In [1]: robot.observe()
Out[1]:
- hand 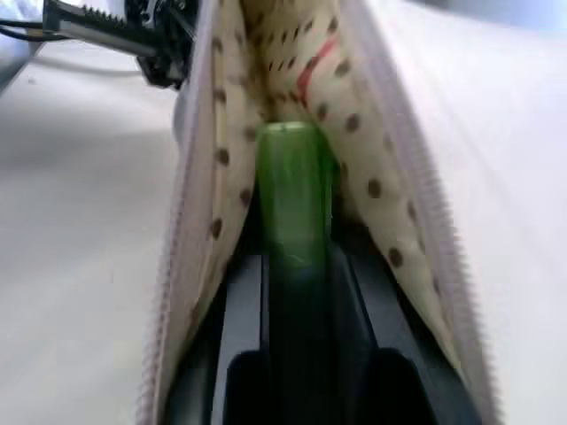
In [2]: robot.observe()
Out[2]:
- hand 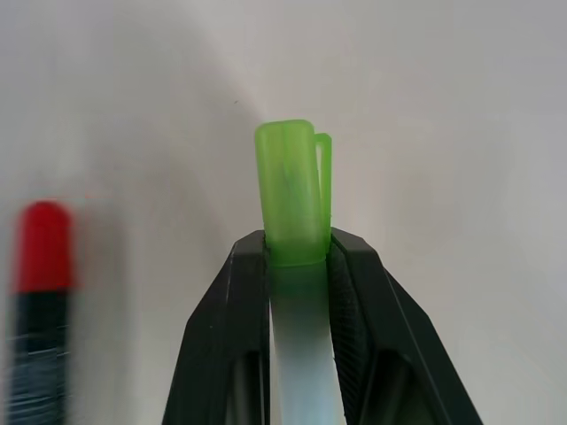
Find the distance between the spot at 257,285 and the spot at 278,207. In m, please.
0.022 m.

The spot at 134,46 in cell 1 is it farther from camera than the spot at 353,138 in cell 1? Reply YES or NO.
YES.

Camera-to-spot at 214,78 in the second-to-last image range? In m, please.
0.064 m.

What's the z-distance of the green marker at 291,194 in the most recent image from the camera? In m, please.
0.083 m.

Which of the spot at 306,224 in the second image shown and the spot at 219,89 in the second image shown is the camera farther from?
The spot at 219,89 in the second image shown.

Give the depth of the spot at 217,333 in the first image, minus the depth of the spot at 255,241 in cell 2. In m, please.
-0.028 m.

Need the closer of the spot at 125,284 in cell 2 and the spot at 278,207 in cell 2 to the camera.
The spot at 278,207 in cell 2.

